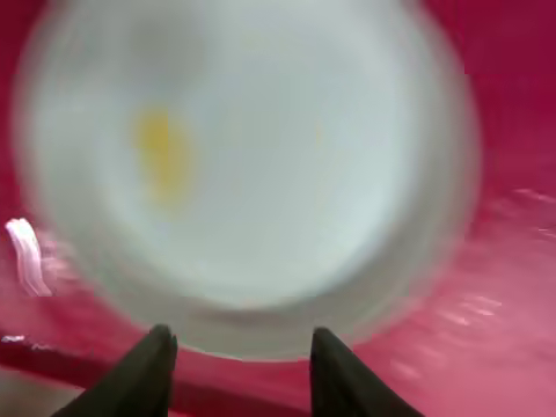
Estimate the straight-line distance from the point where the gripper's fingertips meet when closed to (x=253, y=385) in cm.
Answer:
15.4

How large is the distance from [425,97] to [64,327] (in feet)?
0.814

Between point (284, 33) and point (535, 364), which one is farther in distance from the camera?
point (535, 364)

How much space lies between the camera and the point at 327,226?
18.4cm

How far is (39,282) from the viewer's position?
0.224 m

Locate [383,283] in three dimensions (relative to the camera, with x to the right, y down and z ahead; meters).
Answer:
(0.052, 0.037, 0.191)

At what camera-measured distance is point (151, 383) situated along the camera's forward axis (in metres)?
0.074

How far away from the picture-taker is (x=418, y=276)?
18.7 centimetres

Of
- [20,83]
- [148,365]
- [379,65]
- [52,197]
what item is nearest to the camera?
[148,365]

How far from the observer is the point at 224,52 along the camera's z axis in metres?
0.160

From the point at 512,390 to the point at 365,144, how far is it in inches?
5.97

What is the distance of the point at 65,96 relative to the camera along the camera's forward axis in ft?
0.581

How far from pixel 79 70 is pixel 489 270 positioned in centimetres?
21.5

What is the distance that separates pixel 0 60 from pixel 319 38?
15.8 cm

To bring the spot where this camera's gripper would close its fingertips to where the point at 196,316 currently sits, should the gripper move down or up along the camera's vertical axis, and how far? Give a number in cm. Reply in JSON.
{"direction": "down", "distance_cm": 2.9}

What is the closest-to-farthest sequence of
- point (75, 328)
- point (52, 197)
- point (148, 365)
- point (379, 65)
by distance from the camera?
point (148, 365) < point (379, 65) < point (52, 197) < point (75, 328)

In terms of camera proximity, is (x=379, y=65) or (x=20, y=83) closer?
(x=379, y=65)

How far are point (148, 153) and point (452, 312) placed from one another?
16.9cm

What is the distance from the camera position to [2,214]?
20.9 cm

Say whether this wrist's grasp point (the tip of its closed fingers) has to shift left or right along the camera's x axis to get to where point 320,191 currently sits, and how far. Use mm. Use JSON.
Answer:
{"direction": "right", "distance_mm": 29}

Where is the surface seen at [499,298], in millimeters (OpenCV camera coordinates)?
(103, 42, 187)

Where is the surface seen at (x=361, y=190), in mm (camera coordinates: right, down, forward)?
(37, -8, 174)

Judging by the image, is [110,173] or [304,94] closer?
[304,94]

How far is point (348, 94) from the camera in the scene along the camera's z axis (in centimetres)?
15.9

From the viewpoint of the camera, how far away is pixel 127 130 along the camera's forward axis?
18.0 centimetres

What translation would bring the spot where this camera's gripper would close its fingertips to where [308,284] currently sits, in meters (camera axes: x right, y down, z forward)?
(0.026, 0.005, 0.103)

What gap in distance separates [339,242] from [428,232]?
0.039 m
